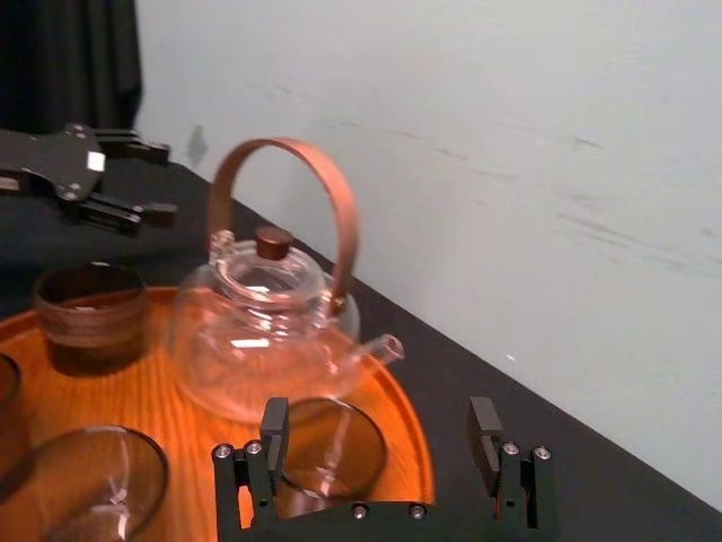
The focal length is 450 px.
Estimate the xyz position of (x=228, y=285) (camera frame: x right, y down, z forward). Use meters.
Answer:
(-0.089, 0.005, 0.294)

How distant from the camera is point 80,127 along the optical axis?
346 mm

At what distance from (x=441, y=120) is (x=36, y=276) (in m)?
0.419

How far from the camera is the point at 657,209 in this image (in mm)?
328

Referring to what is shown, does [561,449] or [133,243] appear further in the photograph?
[133,243]

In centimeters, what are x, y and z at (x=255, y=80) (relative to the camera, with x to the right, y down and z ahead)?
(-15.5, -28.2, 63.2)

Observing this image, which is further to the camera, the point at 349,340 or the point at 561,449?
the point at 561,449

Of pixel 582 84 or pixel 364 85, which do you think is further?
pixel 364 85

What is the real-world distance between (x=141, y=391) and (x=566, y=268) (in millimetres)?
352

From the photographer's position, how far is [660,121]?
31.7 cm

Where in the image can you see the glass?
(328, 453)

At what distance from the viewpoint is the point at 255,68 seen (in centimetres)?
62.7

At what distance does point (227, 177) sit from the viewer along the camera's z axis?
12.48 inches

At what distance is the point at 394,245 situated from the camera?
20.16 inches

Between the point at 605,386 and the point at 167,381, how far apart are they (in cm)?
35.6

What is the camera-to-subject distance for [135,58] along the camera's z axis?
2.779 feet

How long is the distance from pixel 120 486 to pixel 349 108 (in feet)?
1.438

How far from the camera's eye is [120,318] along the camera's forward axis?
30.6cm
